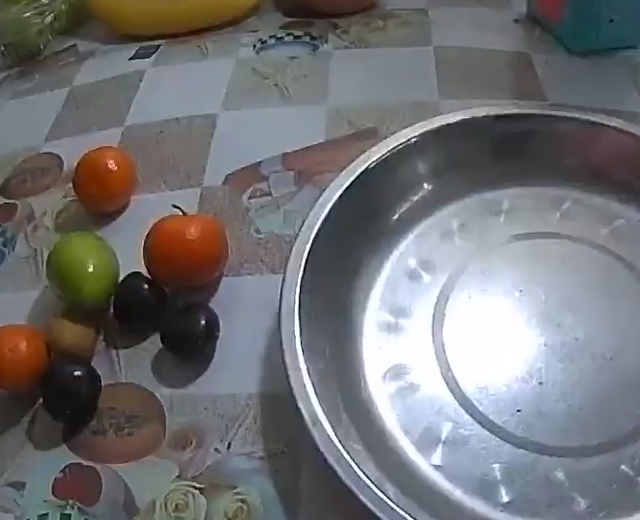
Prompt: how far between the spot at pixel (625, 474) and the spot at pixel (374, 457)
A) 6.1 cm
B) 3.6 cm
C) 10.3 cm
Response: C

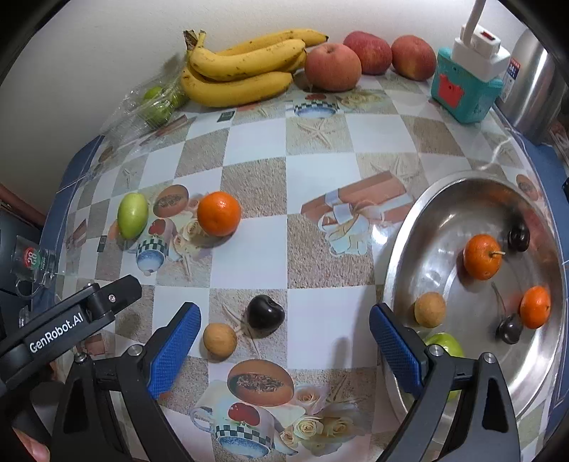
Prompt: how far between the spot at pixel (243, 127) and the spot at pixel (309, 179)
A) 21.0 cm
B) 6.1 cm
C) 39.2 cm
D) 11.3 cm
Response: D

